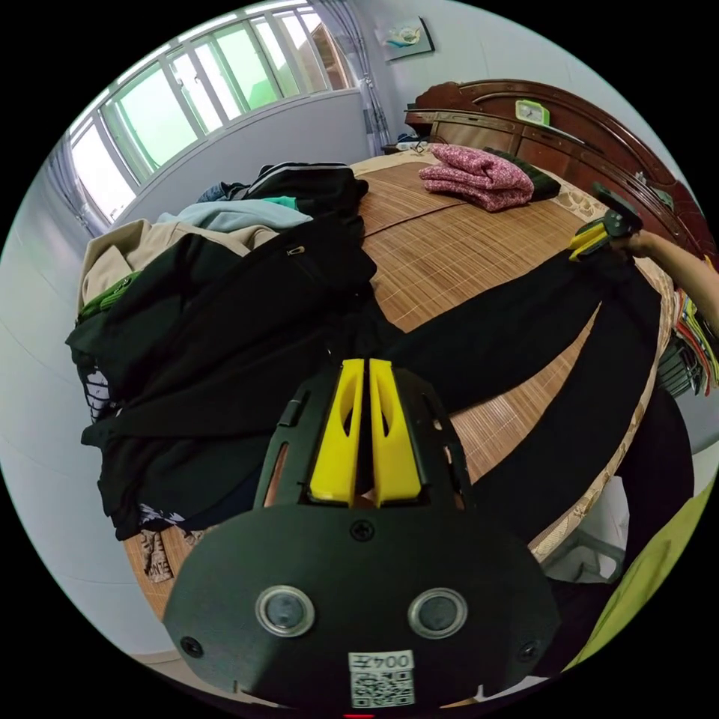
what's the real distance the point at x=225, y=244 to the point at x=272, y=274
[cm] Answer: 9.3 centimetres
Compare the depth of the point at x=304, y=190 and the point at x=225, y=244; which is closer to the camera? Answer: The point at x=225, y=244
Checking: how far is the point at x=213, y=511 from my camera right now in cm? Answer: 23.2 centimetres
Range to the point at x=289, y=232 in cm? Answer: 26.2 centimetres
What's the depth to the point at x=489, y=469 in cm? Answer: 24.1 centimetres
Please tell me the depth of the point at x=272, y=274 as seen from the camera. [cm] Answer: 25.3 centimetres
What's the depth of the point at x=544, y=353 in this frame in cm? Answer: 28.4 centimetres
